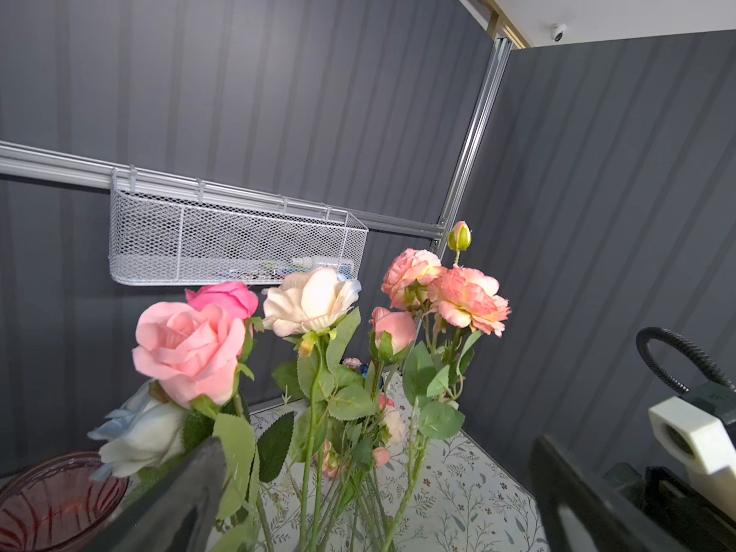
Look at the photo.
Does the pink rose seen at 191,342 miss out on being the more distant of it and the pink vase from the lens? yes
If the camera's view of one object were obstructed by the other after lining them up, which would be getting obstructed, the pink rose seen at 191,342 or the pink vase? the pink vase
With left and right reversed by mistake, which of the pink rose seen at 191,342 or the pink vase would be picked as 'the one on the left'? the pink rose
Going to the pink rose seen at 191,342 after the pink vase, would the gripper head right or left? right
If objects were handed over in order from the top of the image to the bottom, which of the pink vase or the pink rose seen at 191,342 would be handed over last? the pink vase
